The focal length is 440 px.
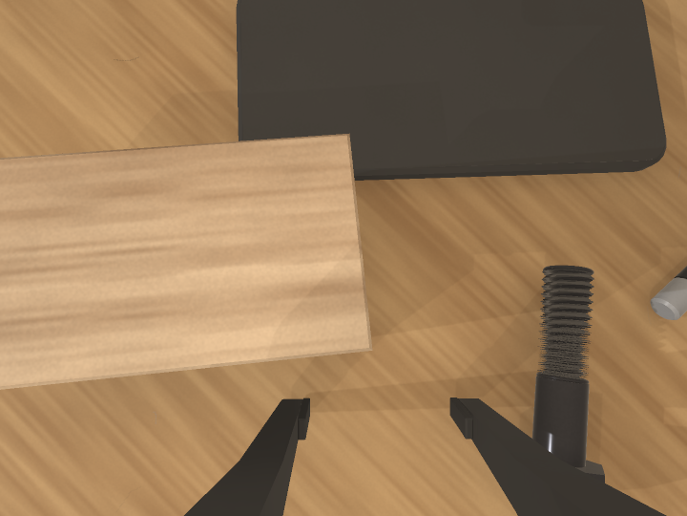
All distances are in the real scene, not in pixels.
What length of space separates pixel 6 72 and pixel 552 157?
201 mm

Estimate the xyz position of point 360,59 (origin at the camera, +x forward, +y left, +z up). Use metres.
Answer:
(0.161, -0.006, 0.072)

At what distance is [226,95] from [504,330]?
133 mm

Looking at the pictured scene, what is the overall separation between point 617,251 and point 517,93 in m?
0.069

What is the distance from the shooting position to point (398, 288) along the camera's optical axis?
0.518 ft

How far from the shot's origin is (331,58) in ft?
0.527

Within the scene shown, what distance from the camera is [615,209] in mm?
167

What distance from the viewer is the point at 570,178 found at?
0.168m

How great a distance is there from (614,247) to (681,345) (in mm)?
42

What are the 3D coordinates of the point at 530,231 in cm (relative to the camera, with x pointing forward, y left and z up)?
(16.4, -6.9, 1.0)

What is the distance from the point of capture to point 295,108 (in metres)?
0.157

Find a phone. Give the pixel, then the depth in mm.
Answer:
(455,84), 162 mm

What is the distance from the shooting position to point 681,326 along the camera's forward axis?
0.530 feet

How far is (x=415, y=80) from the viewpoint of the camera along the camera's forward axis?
0.161 metres

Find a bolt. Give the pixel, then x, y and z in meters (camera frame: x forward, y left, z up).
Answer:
(563, 368), at (0.139, -0.069, -0.035)

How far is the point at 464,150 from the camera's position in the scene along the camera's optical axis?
0.158 m

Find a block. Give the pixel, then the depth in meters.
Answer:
(178, 259), 0.091 meters
